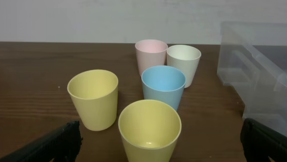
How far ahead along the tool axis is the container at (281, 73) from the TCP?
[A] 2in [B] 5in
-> [B] 5in
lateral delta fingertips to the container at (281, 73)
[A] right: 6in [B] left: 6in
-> [A] right: 6in
